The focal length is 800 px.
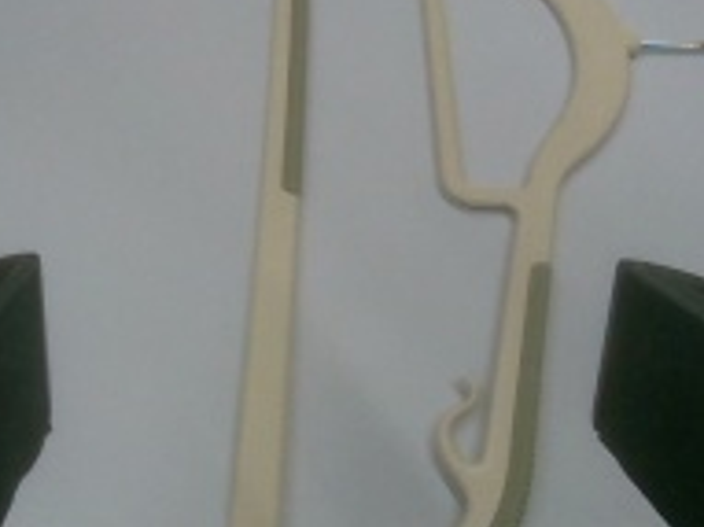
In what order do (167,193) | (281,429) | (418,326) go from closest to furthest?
(281,429), (418,326), (167,193)

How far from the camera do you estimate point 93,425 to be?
208 mm

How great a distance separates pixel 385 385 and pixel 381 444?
0.056 ft

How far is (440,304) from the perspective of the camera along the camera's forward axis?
23.7 cm

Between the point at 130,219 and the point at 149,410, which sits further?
the point at 130,219

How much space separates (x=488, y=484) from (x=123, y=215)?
5.27 inches

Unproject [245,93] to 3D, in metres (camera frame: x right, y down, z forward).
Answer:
(-0.039, -0.060, 0.282)

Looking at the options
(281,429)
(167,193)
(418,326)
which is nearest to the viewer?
(281,429)

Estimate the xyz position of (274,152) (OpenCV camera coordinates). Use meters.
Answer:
(-0.026, -0.037, 0.266)

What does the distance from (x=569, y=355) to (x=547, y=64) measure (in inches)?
4.73

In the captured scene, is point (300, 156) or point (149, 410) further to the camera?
point (300, 156)

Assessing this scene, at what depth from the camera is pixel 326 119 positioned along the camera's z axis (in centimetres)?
27.7

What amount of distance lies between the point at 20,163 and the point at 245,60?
0.090m

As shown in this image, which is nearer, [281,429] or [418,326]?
[281,429]

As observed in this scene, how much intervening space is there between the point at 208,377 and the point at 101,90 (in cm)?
12.2

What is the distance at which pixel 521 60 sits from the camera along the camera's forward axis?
0.985 ft

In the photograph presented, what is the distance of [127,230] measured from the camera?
9.62 inches

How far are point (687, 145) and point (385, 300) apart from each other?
4.78 inches

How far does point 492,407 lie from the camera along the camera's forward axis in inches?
8.60

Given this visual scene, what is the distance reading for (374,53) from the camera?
0.297 meters

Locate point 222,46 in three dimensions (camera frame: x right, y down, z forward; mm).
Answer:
(-49, -82, 295)

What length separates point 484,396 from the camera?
0.728ft

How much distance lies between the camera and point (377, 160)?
26.7 centimetres
